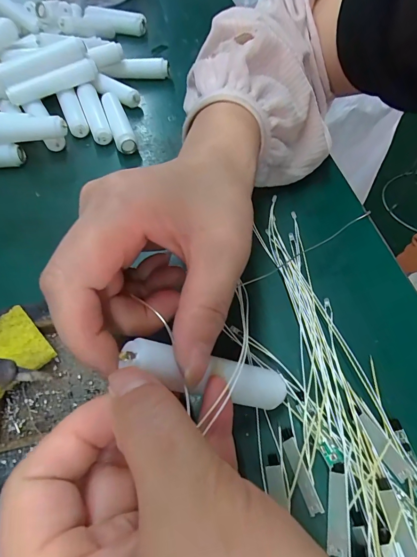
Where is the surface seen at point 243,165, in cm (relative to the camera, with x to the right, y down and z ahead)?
(1.9, -6.1, 18.4)

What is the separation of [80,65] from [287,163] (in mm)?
242

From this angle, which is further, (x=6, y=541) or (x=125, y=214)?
(x=125, y=214)

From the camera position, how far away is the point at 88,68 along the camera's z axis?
34.5cm

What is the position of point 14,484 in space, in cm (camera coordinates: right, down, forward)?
(-5.7, 6.0, 10.0)

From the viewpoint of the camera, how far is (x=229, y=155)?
0.180m

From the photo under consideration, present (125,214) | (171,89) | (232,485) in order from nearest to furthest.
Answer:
1. (232,485)
2. (125,214)
3. (171,89)

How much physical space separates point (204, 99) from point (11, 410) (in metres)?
0.221

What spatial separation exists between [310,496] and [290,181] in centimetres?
20.8

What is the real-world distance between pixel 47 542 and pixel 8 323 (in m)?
0.138

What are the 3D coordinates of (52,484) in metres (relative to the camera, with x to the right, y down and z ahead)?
(-0.047, 0.061, 0.101)

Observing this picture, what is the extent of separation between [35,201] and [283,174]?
0.672 ft

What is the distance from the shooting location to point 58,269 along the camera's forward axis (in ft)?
0.383

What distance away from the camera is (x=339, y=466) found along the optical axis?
0.531ft

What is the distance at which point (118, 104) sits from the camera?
1.095ft

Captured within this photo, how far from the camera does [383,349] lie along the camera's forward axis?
0.661 ft

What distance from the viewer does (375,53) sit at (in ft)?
0.784

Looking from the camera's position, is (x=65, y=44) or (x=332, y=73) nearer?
(x=332, y=73)

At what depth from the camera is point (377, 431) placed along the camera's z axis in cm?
17.0

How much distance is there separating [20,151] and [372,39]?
29.4 centimetres

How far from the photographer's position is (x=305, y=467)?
6.37 inches

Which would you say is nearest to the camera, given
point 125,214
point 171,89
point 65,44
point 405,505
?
point 125,214

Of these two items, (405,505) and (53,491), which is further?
(405,505)
